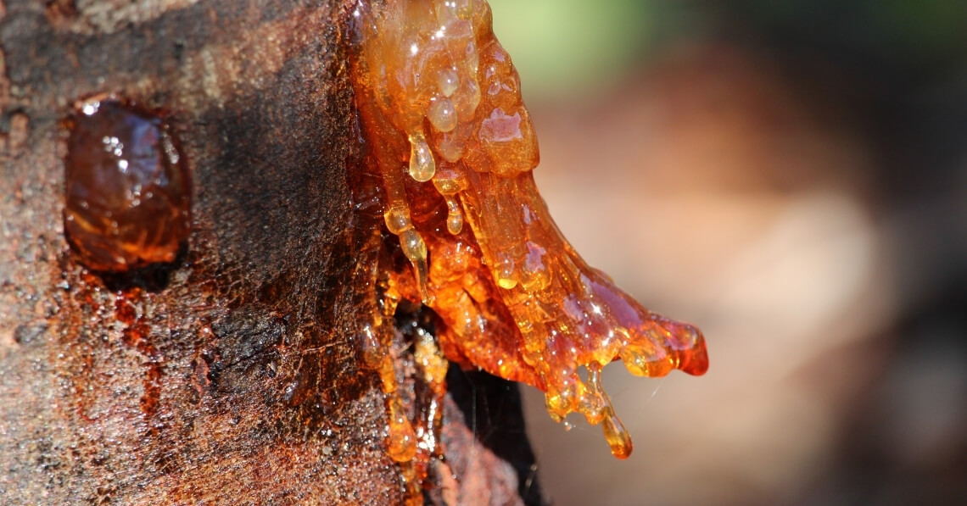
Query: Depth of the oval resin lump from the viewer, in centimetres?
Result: 12 cm
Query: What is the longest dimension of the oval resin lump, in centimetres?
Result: 2 cm
